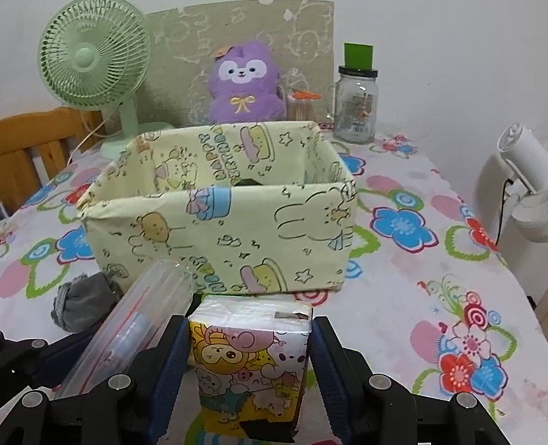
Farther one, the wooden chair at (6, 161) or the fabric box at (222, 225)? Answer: The wooden chair.
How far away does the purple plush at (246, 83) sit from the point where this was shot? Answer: 51.7 centimeters.
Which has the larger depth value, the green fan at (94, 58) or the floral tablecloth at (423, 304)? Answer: The green fan.
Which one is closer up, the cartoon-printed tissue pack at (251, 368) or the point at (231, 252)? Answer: The cartoon-printed tissue pack at (251, 368).
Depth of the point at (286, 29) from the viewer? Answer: 54.9 centimeters.
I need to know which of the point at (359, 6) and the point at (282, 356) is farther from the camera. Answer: The point at (359, 6).
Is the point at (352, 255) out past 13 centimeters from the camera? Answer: Yes.
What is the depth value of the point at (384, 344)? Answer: 20.2 centimeters.
